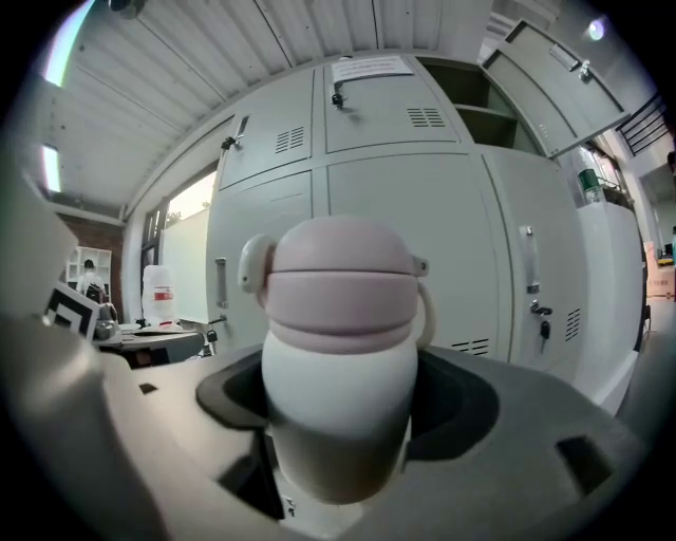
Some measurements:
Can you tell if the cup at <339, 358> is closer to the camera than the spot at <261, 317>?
Yes
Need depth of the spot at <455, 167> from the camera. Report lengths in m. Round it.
0.21 metres
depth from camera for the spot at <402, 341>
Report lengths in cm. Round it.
7 centimetres
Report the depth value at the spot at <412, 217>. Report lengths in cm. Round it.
23 centimetres
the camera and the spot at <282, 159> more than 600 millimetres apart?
No
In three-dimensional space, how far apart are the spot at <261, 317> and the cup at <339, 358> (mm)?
266 millimetres
